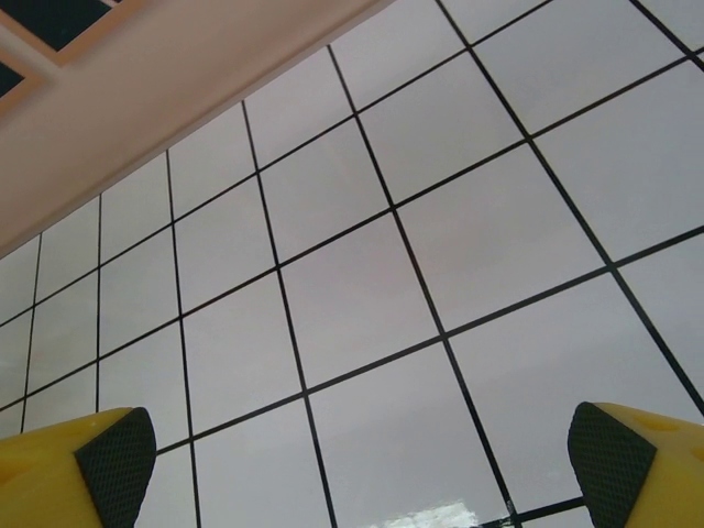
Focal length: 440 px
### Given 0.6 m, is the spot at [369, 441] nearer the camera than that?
yes

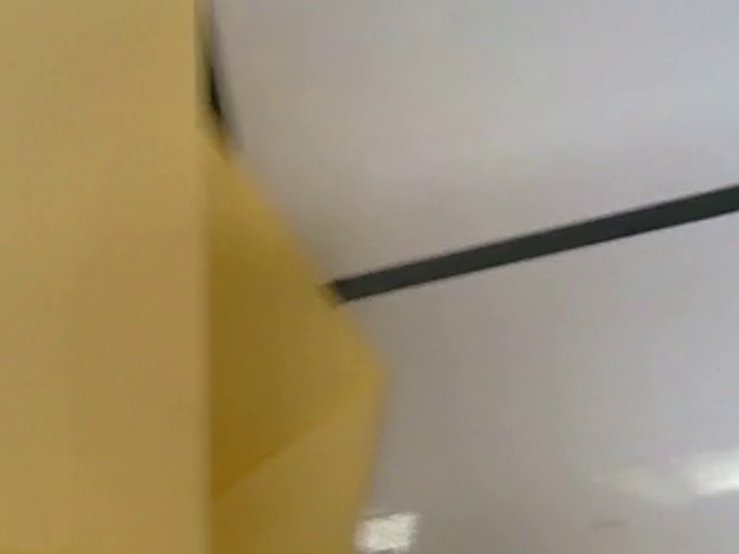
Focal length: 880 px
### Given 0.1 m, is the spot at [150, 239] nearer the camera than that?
no

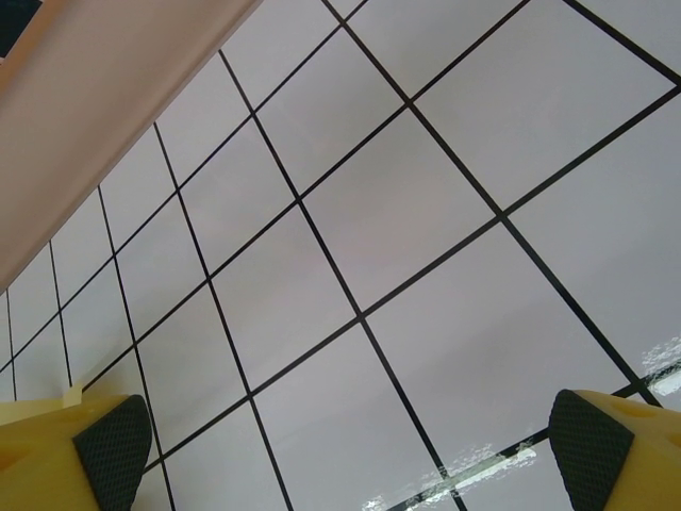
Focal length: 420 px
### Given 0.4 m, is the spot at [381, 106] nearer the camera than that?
yes

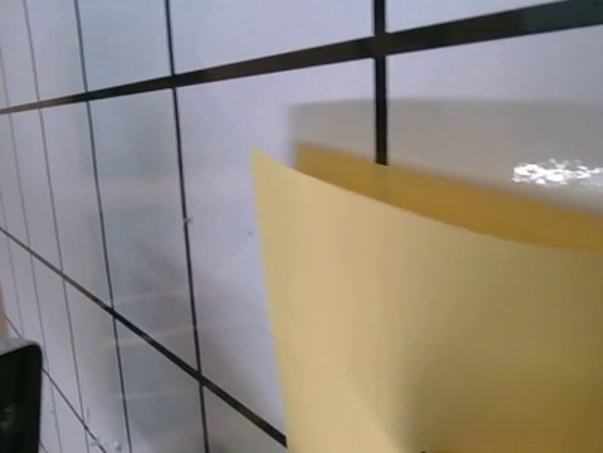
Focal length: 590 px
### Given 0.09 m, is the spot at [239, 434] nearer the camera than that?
no

